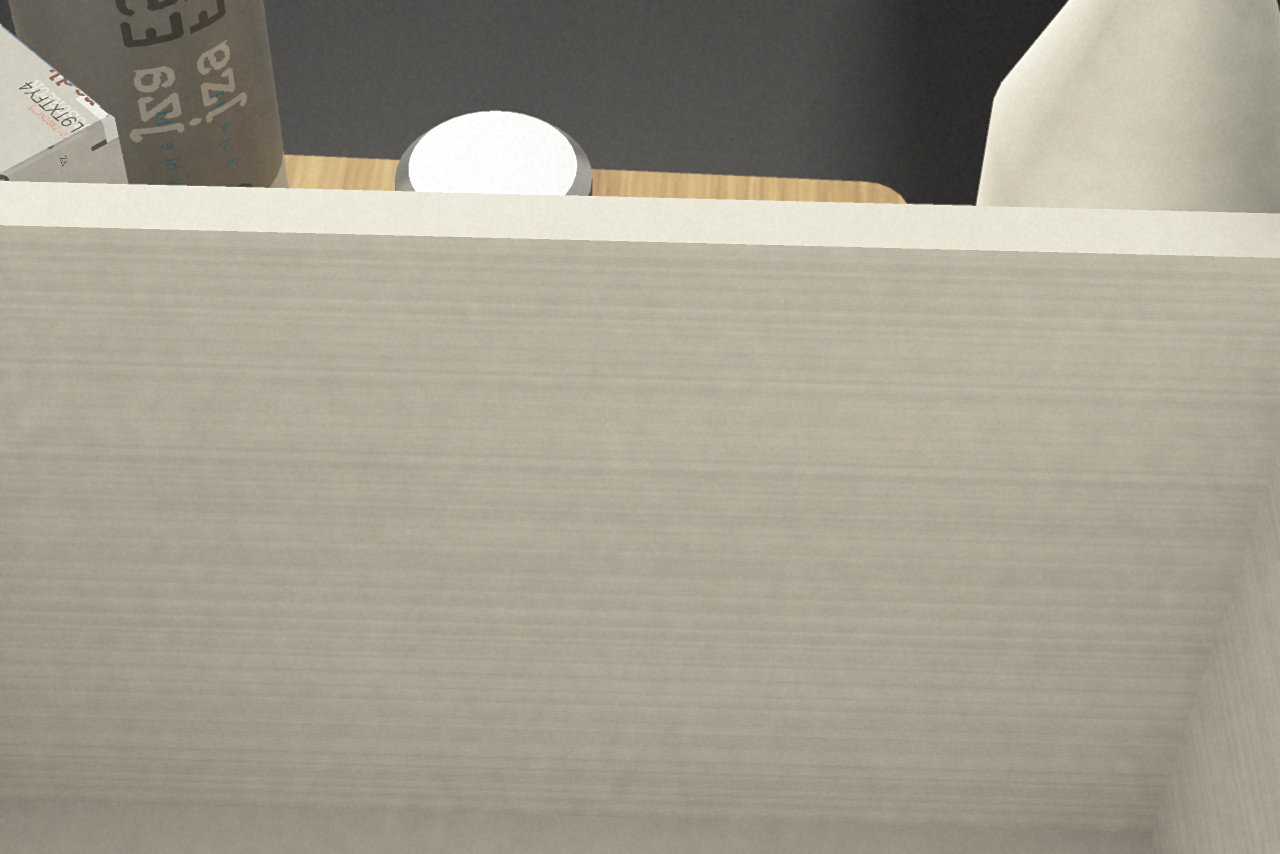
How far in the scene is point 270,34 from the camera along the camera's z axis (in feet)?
6.905

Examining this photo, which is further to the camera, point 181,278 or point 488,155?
point 488,155

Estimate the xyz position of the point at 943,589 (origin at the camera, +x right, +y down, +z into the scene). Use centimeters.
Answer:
(7.3, 3.9, 54.1)

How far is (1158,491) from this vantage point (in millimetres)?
513

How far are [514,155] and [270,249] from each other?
153mm

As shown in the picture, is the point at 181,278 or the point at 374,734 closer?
the point at 181,278

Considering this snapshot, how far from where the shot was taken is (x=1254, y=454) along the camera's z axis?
0.502 meters

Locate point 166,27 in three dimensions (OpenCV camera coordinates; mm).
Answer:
(-139, -117, 662)

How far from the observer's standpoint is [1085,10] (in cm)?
50.7

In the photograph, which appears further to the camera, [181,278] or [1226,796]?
[1226,796]

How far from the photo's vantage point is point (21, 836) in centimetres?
61.4

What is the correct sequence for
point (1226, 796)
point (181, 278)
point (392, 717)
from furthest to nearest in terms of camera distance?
1. point (392, 717)
2. point (1226, 796)
3. point (181, 278)

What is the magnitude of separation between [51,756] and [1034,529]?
27.0 centimetres

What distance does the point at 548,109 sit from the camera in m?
2.037

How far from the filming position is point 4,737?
1.962ft

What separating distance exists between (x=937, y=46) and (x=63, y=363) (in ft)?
5.575

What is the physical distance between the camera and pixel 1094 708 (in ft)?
1.890

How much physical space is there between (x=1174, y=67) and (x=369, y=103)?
63.06 inches

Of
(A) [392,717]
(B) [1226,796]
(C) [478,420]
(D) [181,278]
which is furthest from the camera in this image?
(A) [392,717]

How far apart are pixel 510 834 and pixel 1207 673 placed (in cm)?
19.2

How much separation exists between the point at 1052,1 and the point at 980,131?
0.690 ft

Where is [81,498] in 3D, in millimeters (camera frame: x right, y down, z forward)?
(-130, 17, 524)

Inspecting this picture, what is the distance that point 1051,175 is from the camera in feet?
1.694
